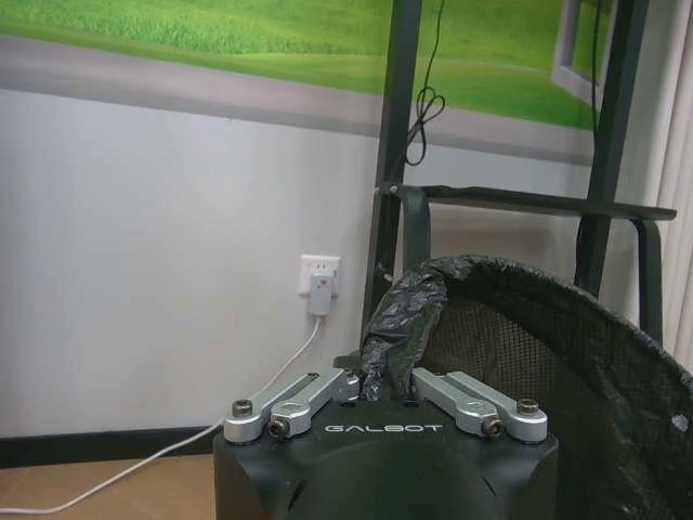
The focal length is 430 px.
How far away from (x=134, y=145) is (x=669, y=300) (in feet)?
3.956

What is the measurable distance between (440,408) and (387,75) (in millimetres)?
731

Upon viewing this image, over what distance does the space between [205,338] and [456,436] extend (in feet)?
2.654

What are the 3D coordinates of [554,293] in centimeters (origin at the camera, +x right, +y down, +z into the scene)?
(13.0, 1.7, 26.5)

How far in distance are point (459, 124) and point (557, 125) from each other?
264mm

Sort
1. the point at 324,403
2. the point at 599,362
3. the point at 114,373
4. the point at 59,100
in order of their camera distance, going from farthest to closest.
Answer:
the point at 114,373
the point at 59,100
the point at 599,362
the point at 324,403

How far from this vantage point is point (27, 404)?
31.51 inches

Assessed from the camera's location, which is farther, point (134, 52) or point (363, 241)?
point (363, 241)

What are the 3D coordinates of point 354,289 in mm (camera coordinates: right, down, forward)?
(15, 52, 940)

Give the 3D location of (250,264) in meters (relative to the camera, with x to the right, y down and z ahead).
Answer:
(-0.199, -0.003, 0.871)

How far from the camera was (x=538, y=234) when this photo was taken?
1048 millimetres

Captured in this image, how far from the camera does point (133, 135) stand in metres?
0.776

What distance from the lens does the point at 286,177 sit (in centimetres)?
86.2

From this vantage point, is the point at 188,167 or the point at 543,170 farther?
the point at 543,170

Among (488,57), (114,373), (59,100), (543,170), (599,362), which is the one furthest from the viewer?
(543,170)

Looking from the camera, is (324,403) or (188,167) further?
(188,167)

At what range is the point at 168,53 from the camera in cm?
77.0

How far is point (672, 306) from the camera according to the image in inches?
39.25

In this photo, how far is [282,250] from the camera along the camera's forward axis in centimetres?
88.4

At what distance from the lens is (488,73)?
0.945 metres

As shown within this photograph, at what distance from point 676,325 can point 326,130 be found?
0.948 m

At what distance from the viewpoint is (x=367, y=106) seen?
0.884 m

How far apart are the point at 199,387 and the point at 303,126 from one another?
57.8cm
